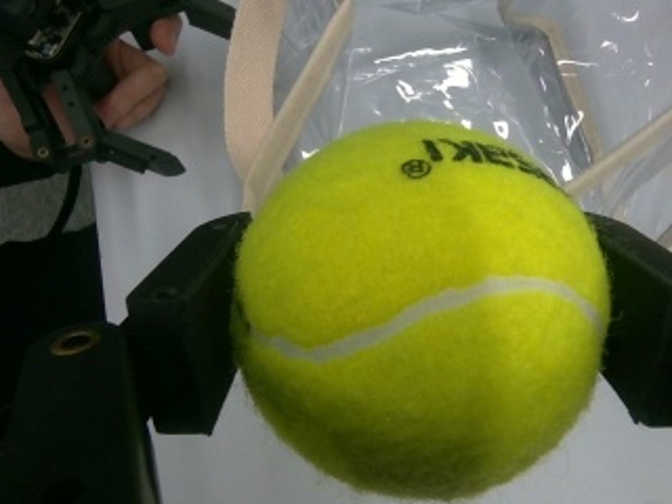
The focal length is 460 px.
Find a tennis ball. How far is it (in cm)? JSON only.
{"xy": [423, 278], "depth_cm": 6.4}
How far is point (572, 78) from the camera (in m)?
0.364
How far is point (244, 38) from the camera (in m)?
0.210
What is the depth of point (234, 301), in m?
0.084
